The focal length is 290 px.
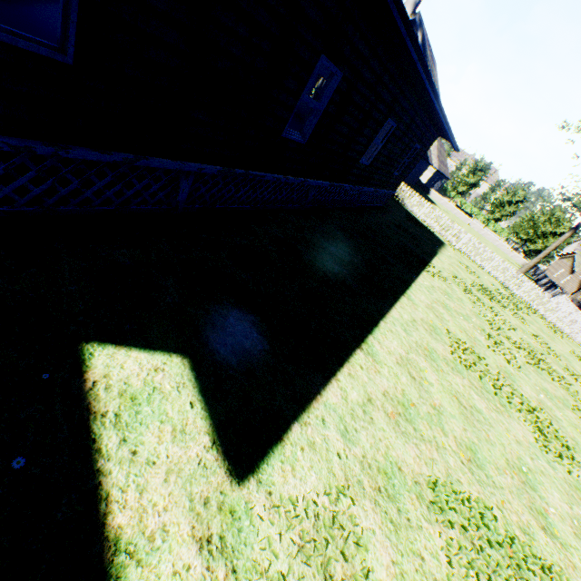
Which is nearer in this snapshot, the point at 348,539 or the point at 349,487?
the point at 348,539

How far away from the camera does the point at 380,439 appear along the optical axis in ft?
14.1

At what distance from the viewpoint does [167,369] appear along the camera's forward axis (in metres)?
3.37

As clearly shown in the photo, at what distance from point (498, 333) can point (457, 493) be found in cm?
899

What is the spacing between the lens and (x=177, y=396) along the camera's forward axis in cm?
321

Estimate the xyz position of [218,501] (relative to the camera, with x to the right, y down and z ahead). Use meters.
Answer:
(-0.67, 1.97, 2.71)

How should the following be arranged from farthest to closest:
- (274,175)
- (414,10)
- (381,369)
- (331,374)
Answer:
(414,10), (274,175), (381,369), (331,374)

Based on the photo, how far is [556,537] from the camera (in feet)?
15.6

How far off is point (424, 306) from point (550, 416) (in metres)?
4.47

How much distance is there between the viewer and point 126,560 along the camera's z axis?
216 centimetres

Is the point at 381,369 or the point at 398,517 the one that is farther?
the point at 381,369

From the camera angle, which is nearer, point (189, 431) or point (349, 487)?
point (189, 431)

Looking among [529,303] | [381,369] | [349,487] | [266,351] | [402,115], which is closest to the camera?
[349,487]

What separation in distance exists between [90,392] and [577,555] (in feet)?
25.1

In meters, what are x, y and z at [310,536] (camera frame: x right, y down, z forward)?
(0.19, 2.46, 2.90)

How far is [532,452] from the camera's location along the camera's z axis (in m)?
6.29

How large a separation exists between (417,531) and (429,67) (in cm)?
3427

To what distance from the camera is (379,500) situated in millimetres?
3584

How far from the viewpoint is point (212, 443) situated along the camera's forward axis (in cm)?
305

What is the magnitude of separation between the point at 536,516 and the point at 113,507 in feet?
21.2

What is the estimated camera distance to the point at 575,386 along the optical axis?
11.7 metres

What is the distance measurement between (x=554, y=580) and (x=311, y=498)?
4.05 metres

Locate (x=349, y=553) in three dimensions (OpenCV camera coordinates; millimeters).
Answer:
(600, 2695, 2979)
